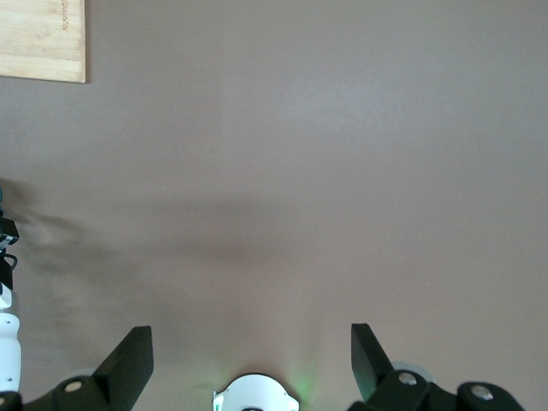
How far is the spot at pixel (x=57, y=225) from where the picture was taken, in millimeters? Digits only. 683
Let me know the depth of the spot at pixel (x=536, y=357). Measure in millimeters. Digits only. 706
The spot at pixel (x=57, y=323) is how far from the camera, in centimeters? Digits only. 72.5
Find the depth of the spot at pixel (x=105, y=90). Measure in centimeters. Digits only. 63.0
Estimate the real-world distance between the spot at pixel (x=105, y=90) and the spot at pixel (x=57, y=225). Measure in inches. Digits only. 11.5
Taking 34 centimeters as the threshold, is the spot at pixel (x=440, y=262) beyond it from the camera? yes
